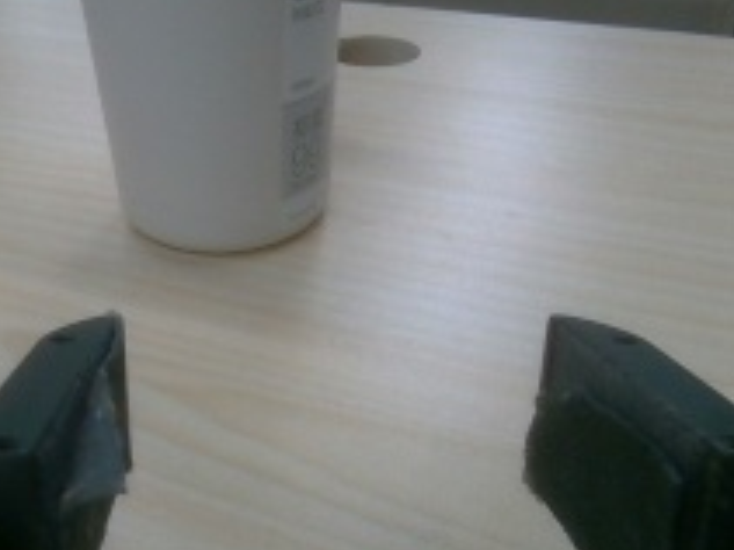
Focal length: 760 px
Compute the depth of pixel (360,412) in camera coordinates.
about 18.1 centimetres
Compute the depth of pixel (714,489) in camera coordinates.
about 7.1 centimetres
Compute the depth of pixel (46,402) in camera coordinates.
about 7.3 centimetres
Compute the depth of pixel (551,530) in camera coordinates.
about 15.7 centimetres
Compute the depth of pixel (655,161) in camera coordinates.
about 30.1 centimetres
